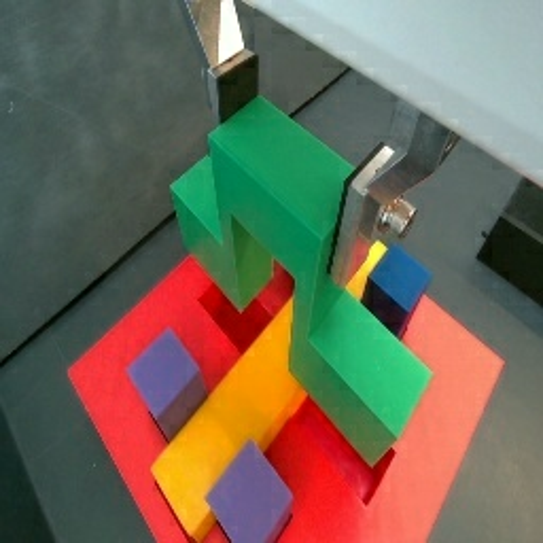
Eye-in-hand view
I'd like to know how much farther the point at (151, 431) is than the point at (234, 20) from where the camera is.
About 7.7 cm further away.
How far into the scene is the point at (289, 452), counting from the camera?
About 21.6 cm from the camera.
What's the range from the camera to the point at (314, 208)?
I'd estimate 12.5 cm.
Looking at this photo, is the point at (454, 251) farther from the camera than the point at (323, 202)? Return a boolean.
true
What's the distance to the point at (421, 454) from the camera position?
About 21.4 cm.
